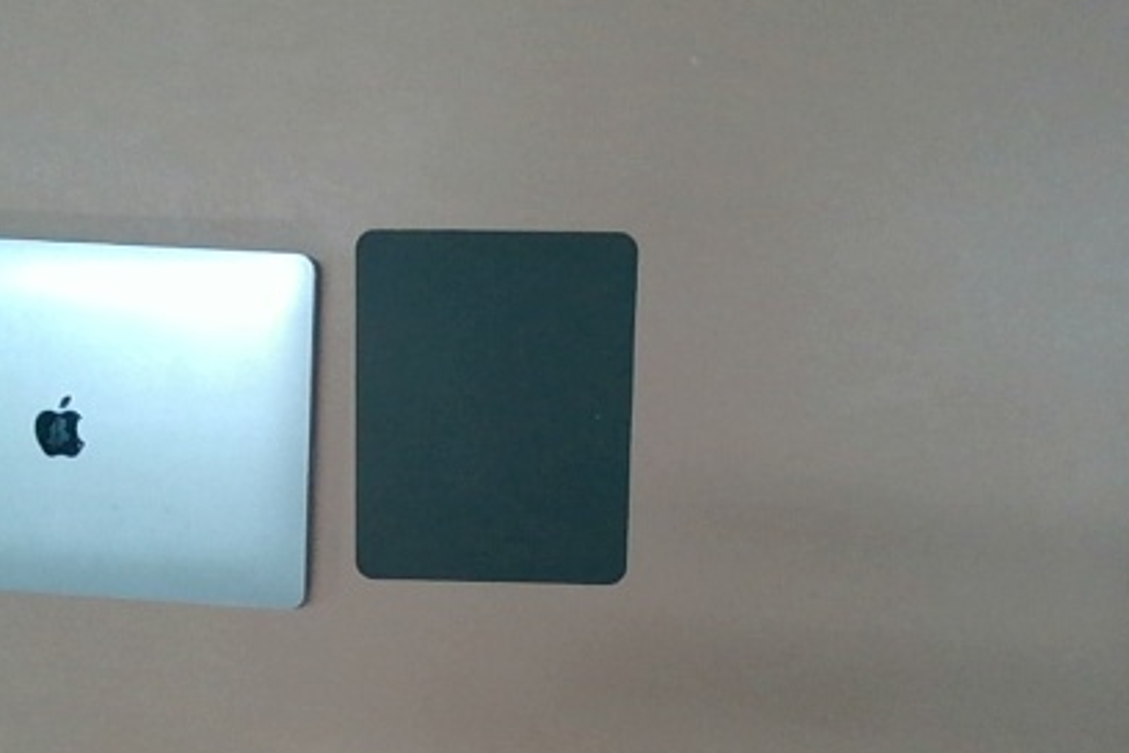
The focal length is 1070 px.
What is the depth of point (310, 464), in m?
0.64
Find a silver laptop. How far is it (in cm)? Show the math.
Location: (73, 417)
Opposite edges: (47, 590), (65, 243)
Span in the image = sqrt((65 - 47)^2 + (590 - 243)^2) = 347 px
Actual span ≈ 20.9 cm
Distance from the camera = focal length * actual span / span in the image = 1070 * 20.9 / 347 = 64.4 cm
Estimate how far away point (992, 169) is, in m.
0.61
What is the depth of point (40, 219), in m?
0.62
